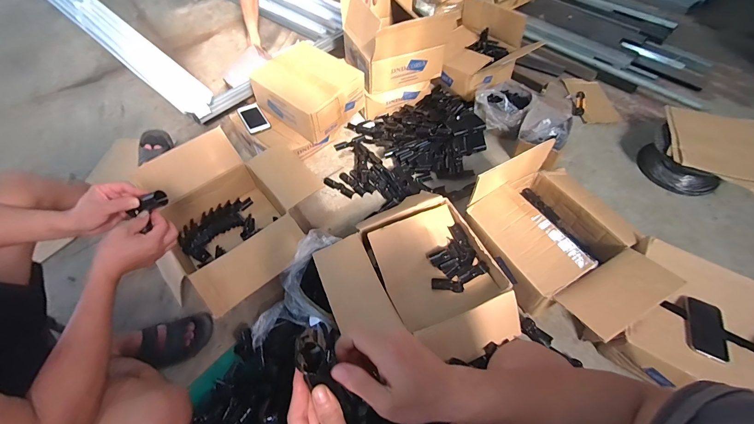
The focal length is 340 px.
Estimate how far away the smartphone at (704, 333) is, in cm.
76.4
